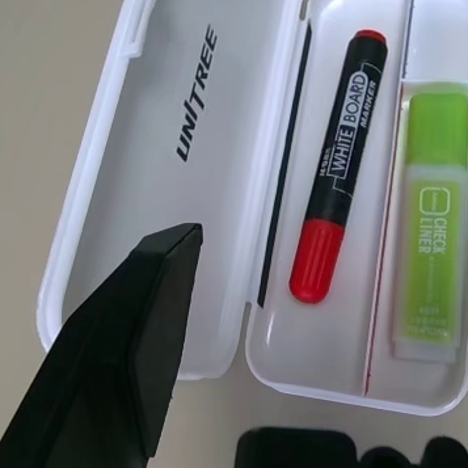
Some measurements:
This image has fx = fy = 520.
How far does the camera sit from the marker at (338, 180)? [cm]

Roughly 21.6 cm.

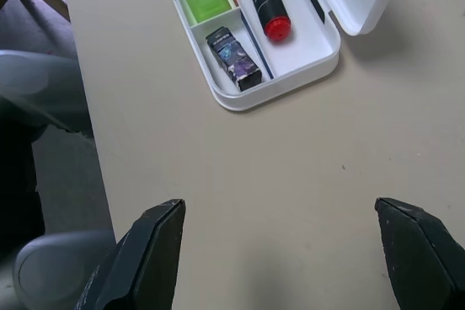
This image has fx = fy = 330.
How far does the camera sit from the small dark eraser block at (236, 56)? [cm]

Roughly 20.9 cm.

